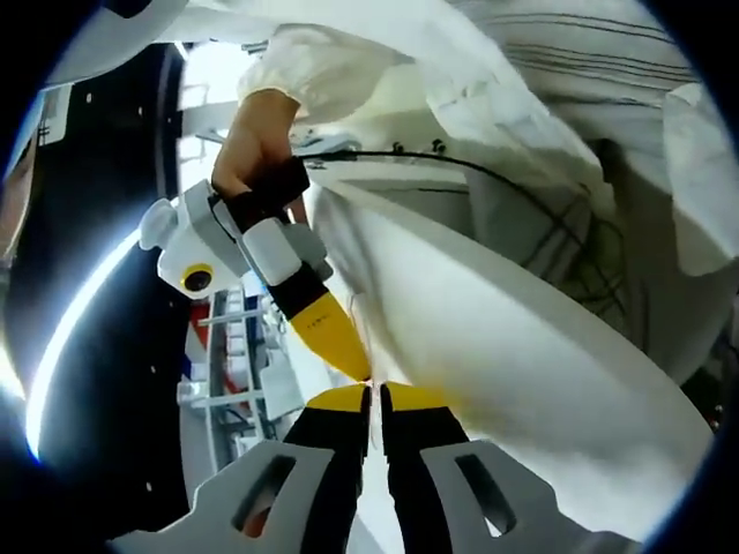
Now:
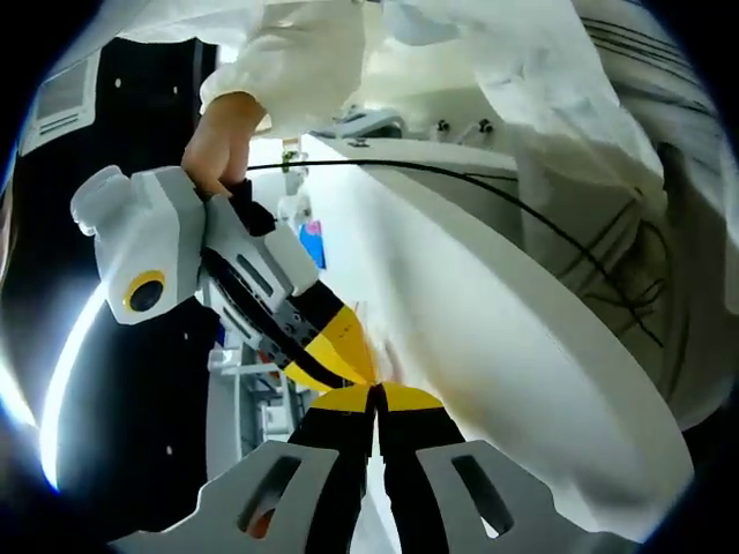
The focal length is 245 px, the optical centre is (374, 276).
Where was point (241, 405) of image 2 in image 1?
[215, 438]
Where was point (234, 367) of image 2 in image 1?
[204, 399]
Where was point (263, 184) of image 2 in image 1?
hidden
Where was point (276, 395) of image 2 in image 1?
[248, 426]
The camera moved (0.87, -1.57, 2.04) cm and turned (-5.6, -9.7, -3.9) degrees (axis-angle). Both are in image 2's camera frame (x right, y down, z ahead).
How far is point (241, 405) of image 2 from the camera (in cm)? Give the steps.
Match in image 1: (215, 438)
Lens distortion: too large to triangulate
Depth ≈ 218.3 cm
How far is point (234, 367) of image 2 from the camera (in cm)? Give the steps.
Match in image 1: (204, 399)
Lens distortion: too large to triangulate
Depth ≈ 247.5 cm
